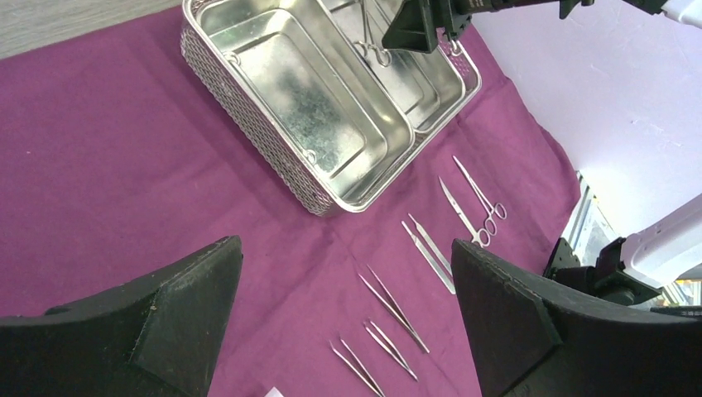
| measured depth of the surface at <598, 76> (inches) | 26.1 |
| the surface at <197, 186> to the surface at <655, 209> straight line (inches) | 35.3 |
| measured depth of the surface at <473, 301> (inches) | 4.8 |
